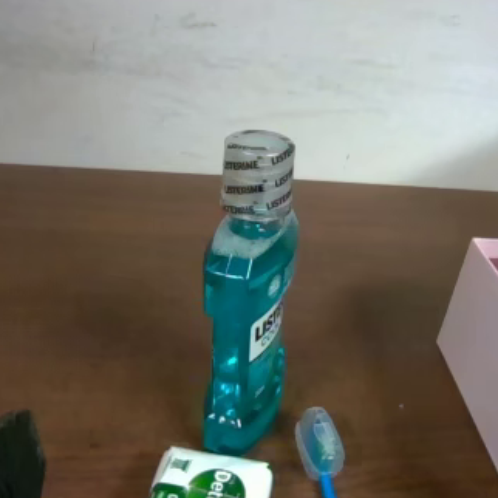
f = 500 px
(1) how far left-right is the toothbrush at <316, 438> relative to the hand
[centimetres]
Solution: Right: 1.5 centimetres
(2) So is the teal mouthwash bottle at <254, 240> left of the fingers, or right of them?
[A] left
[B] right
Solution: A
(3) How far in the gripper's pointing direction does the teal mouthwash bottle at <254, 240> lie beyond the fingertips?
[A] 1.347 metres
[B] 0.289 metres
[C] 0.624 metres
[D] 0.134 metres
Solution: D
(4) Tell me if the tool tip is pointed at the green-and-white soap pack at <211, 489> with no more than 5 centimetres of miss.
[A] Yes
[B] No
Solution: B
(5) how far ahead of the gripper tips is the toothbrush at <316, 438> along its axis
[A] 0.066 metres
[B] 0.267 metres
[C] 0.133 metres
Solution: C
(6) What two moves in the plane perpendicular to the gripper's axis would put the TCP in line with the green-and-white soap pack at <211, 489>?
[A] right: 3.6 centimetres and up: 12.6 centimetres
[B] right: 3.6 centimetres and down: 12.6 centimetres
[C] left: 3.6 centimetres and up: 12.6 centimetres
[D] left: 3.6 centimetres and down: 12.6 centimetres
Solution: D
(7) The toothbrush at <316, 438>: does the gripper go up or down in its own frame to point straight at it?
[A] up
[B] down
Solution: B
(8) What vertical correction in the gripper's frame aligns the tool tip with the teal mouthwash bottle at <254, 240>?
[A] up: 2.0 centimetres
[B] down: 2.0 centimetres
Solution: B
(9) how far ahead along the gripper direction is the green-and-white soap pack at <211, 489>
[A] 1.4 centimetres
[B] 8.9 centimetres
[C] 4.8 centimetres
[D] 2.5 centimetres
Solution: B
